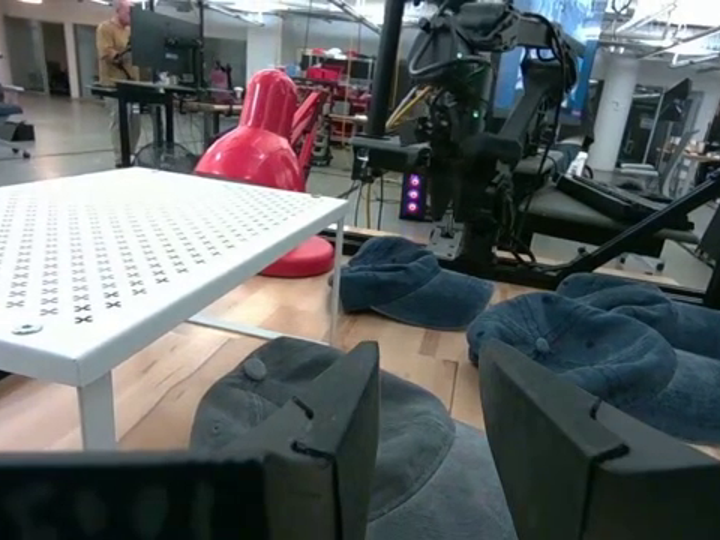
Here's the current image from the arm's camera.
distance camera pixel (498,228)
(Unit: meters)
0.73m

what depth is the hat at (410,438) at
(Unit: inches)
11in

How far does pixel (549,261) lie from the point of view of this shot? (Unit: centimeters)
78cm

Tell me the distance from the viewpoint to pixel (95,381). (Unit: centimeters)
18cm

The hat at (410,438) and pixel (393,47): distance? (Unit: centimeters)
95cm

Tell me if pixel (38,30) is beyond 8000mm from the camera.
no

